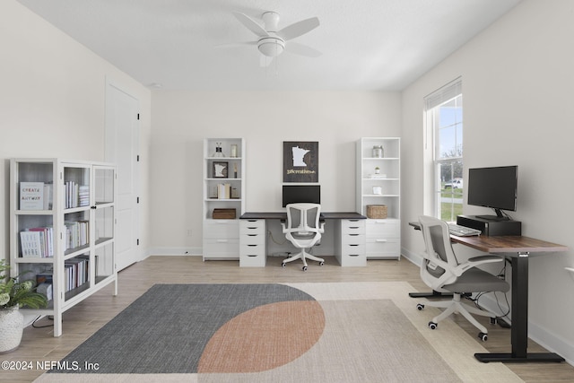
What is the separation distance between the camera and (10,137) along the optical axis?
2605 millimetres

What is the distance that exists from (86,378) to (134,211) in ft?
10.4

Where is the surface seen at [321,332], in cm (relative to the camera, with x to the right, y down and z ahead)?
(29, 119, 257)

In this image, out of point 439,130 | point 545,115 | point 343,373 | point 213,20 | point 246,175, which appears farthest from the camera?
point 246,175

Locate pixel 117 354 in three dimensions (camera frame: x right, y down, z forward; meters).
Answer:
(-1.24, 1.19, 2.23)

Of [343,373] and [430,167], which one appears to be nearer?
[343,373]

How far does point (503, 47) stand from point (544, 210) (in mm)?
1564

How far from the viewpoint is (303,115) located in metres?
5.30

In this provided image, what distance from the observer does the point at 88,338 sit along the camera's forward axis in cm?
247

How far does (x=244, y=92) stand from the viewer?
208 inches

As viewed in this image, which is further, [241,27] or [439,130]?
[439,130]

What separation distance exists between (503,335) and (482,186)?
1.32m

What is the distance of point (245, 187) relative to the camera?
5.25 metres

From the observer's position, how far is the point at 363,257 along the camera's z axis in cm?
467

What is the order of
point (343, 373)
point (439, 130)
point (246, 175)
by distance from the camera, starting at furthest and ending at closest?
point (246, 175)
point (439, 130)
point (343, 373)

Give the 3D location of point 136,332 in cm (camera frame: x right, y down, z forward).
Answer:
(-127, 119, 257)

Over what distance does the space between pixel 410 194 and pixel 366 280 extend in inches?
68.5

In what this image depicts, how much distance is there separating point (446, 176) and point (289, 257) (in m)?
2.61

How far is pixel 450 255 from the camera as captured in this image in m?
2.47

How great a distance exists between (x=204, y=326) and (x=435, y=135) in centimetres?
384

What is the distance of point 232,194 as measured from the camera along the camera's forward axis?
520cm

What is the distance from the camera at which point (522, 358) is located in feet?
7.09
